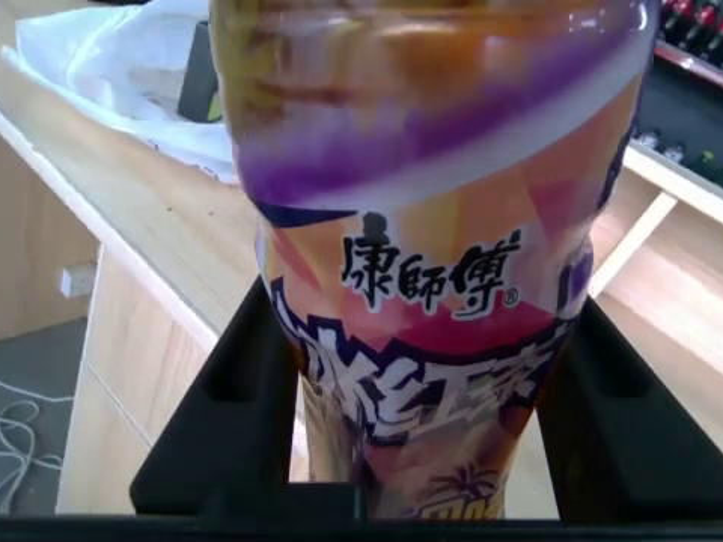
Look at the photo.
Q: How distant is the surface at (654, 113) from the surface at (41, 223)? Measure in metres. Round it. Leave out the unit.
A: 2.0
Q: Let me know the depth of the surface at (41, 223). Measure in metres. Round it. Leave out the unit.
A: 1.2
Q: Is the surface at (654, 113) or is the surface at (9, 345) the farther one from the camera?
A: surface at (654, 113)
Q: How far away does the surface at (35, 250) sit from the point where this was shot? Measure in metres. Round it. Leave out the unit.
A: 1.3
